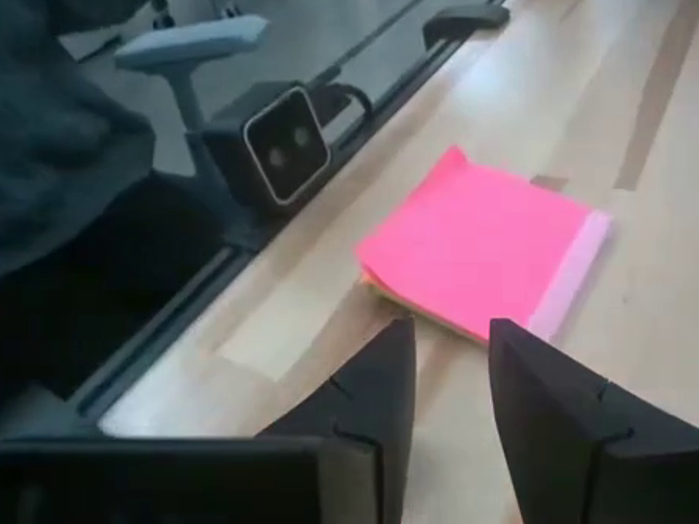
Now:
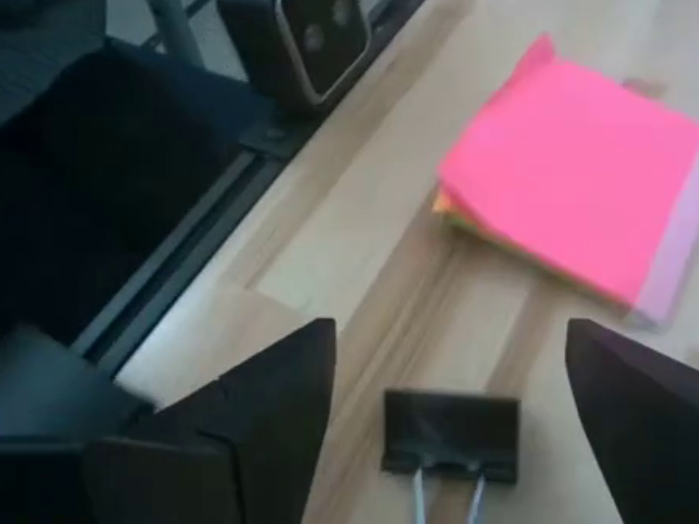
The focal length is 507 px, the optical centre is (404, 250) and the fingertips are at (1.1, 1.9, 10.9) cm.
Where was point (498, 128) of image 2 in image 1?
[412, 217]
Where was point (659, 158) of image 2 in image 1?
[546, 234]
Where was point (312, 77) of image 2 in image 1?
[276, 187]
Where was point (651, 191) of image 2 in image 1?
[537, 260]
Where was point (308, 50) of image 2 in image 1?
[273, 167]
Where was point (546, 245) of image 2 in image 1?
[443, 305]
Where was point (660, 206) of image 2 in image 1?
[544, 272]
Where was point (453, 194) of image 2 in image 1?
[369, 268]
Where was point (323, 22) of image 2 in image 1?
[285, 145]
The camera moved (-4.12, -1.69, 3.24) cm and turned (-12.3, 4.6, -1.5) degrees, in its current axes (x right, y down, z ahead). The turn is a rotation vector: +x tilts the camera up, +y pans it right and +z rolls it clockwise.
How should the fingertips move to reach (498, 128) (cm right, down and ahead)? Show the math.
Same point in image 1: (412, 217)
Lens distortion: small
Without the rotation = (412, 217) rotated by (12.3, -4.6, 1.5) degrees = (373, 104)
Shift in x = 373 - 498 = -125 px
Pixels from centre = 373 - 404 = -31 px
Depth = (focal length * move right - pixels from centre * move ahead) / shift = (507 * (-4.12) - (-31) * 3.24) / (-125) = (-2088.84 - (-100.44)) / (-125) = -1988.4 / (-125) = 15.9 cm
Right of the camera = (x - centre x) * depth / focal length = (498 - 404) * 15.9 / 507 = 2.9 cm
Down from the camera = (y - centre y) * depth / focal length = (128 - 250) * 15.9 / 507 = -3.8 cm
From the fingertips = (right, down, depth) - fingertips = (2.9, -3.8, 15.9) - (1.1, 1.9, 10.9) = (1.8, -5.7, 5.0) cm
Between the fingers? no
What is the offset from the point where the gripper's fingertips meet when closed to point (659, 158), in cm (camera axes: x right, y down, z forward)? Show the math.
Same point in image 1: (546, 234)
Lens distortion: small
Without the rotation = (546, 234) rotated by (12.3, -4.6, 1.5) degrees = (508, 127)
Shift in x = 508 - 659 = -151 px
Pixels from centre = 508 - 404 = 104 px
Depth = (focal length * move right - pixels from centre * move ahead) / shift = (507 * (-4.12) - 104 * 3.24) / (-151) = (-2088.84 - 336.96) / (-151) = -2425.8 / (-151) = 16.1 cm
Right of the camera = (x - centre x) * depth / focal length = (659 - 404) * 16.1 / 507 = 8.1 cm
Down from the camera = (y - centre y) * depth / focal length = (158 - 250) * 16.1 / 507 = -2.9 cm
From the fingertips = (right, down, depth) - fingertips = (8.1, -2.9, 16.1) - (1.1, 1.9, 10.9) = (7.0, -4.8, 5.2) cm
Between the fingers? no
